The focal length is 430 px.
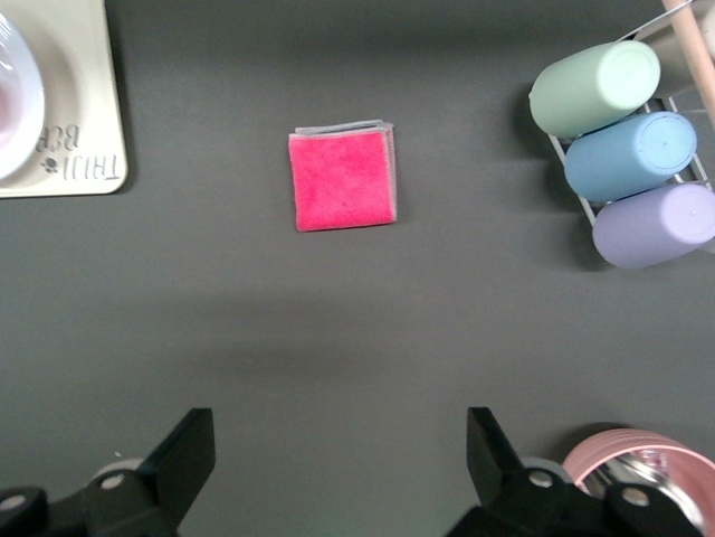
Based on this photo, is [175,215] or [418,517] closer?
[175,215]

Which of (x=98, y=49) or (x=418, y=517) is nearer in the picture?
(x=98, y=49)

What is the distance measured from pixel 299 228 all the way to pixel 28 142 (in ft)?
1.21

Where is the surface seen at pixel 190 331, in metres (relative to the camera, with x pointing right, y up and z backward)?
(-0.232, -0.084, -0.588)

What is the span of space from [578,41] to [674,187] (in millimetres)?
218

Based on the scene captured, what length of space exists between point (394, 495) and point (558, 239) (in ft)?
1.37

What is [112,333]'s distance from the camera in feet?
1.96

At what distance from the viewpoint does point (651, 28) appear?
0.36 metres

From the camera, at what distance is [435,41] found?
0.49m

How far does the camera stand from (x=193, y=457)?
0.14 meters

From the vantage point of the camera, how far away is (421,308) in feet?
1.83

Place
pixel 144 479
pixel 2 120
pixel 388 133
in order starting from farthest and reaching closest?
pixel 2 120 → pixel 388 133 → pixel 144 479

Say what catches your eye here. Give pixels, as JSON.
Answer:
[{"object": "plate", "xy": [13, 101]}]

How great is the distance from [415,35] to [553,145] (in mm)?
206

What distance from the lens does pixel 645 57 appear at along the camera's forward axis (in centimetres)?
34.9

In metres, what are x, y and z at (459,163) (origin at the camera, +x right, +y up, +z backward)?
(0.119, 0.127, -0.518)

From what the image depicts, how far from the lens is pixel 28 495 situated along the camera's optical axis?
0.340ft

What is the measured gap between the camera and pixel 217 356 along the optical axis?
593 millimetres
